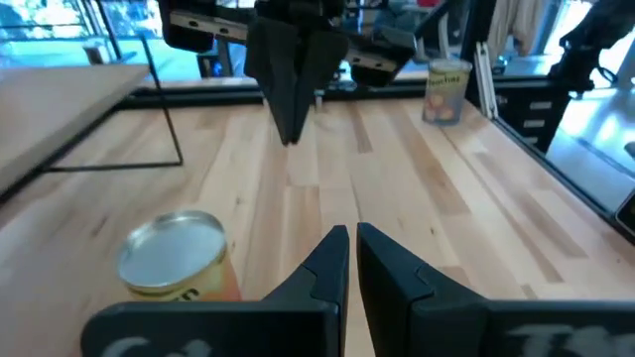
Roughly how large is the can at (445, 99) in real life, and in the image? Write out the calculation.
Real size ≈ 10.6 cm
Edges: (442, 124), (451, 60)
Apparent size = √((451 − 442)² + (124 − 60)²) = 65 px
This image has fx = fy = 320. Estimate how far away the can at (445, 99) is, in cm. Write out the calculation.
Depth = focal length × real size ÷ apparent size = 320 × 10.6 ÷ 65 = 52.2 cm
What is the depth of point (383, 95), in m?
0.678
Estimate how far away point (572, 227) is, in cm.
35.5
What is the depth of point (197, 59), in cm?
230.0
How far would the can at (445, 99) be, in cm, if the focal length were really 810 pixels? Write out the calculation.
Depth = focal length × real size ÷ apparent size = 810 × 10.6 ÷ 65 = 132.1 cm
